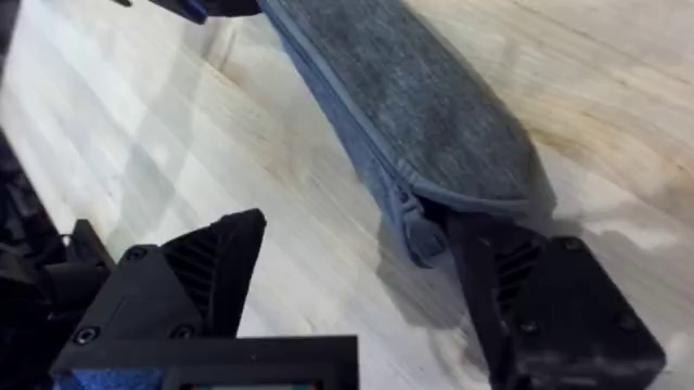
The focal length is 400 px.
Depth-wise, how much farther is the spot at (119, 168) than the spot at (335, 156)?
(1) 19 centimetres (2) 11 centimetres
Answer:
1
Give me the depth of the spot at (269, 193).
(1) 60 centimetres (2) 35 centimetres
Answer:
2
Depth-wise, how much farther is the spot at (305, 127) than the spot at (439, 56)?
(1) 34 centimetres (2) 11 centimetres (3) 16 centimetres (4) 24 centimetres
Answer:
2
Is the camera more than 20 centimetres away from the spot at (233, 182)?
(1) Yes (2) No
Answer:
1
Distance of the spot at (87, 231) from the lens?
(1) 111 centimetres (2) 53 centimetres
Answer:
2
